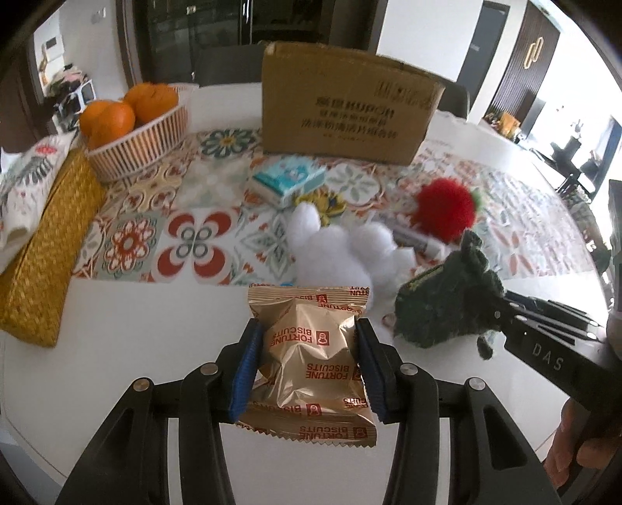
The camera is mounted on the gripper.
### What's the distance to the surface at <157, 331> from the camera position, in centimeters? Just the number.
18.1

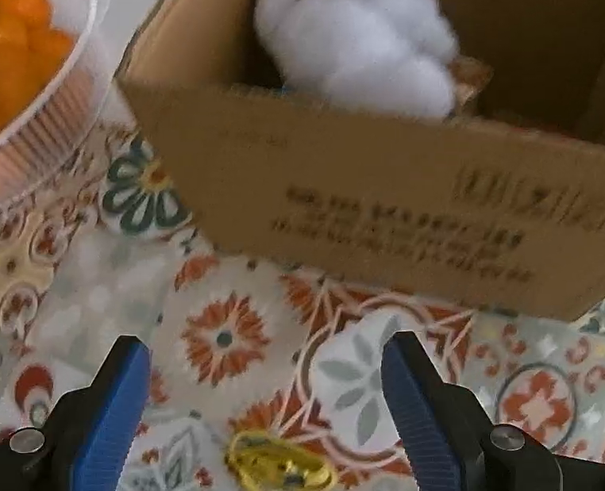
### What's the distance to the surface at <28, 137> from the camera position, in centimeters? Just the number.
30.5

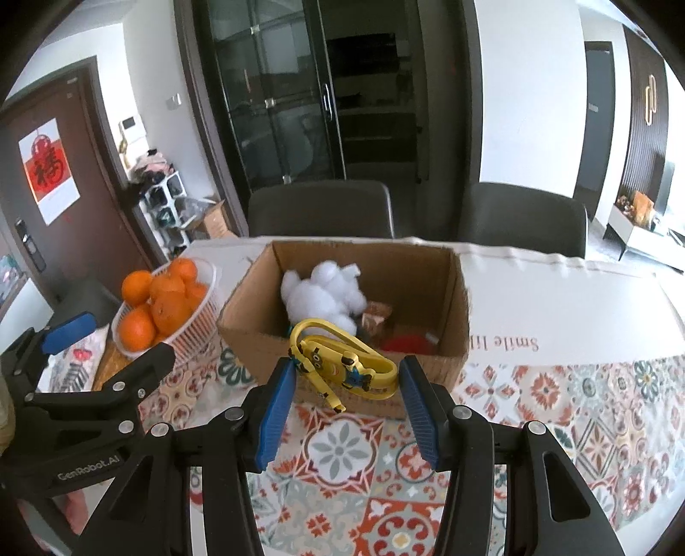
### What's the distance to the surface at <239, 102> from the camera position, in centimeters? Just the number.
114.2

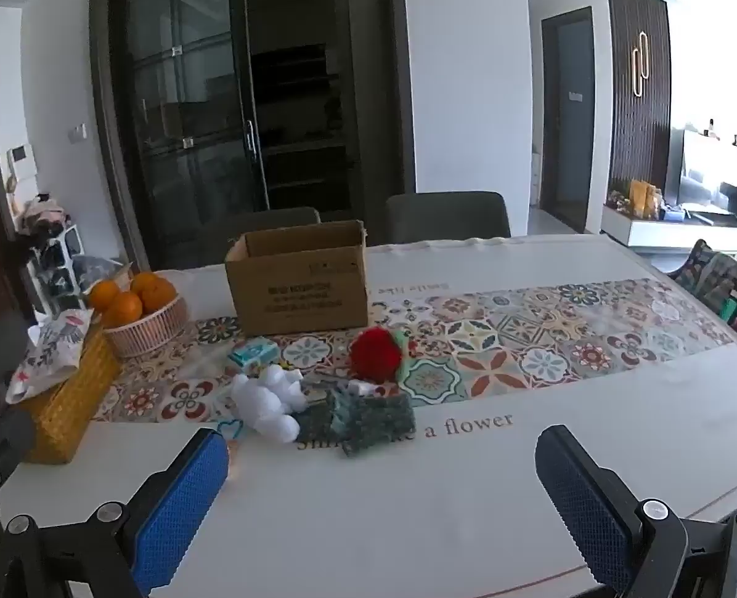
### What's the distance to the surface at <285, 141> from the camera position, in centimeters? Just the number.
192.3

